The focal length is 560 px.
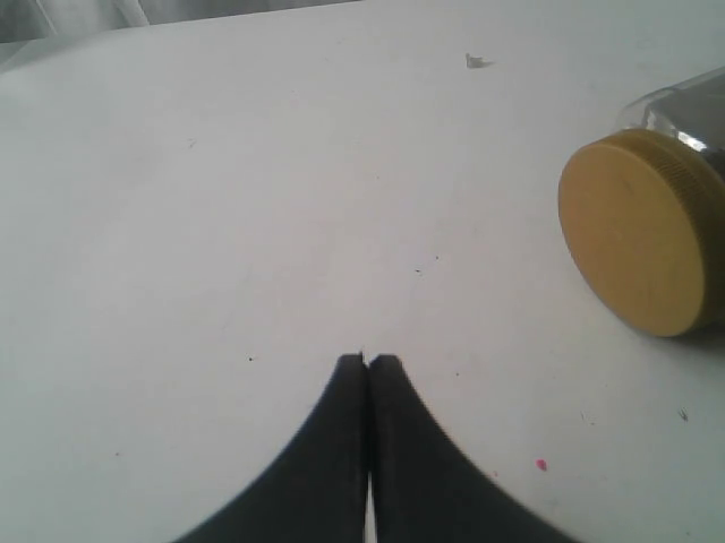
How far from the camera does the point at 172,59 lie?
63.0 cm

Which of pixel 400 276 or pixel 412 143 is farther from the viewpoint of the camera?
pixel 412 143

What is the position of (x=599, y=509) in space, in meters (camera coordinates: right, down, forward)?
(0.090, 0.099, 0.212)

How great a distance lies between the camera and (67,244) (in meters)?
0.388

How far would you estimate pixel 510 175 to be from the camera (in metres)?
0.373

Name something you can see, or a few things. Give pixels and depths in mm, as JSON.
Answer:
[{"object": "table", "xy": [203, 191], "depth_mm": 414}]

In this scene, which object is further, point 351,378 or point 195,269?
point 195,269

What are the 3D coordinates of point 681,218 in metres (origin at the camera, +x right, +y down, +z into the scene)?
(0.118, -0.010, 0.208)

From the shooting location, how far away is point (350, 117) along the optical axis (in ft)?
1.530

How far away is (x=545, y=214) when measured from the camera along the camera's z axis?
33.9cm

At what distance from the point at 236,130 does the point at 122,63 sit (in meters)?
0.257

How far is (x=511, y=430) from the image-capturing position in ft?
0.787

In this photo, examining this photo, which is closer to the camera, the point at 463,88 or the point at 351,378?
the point at 351,378

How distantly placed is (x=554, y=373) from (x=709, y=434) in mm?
63

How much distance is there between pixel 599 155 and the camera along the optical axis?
23.9 cm

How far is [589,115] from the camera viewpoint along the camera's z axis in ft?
1.358

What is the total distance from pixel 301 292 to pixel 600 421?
0.542 feet

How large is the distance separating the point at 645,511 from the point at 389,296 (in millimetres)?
151
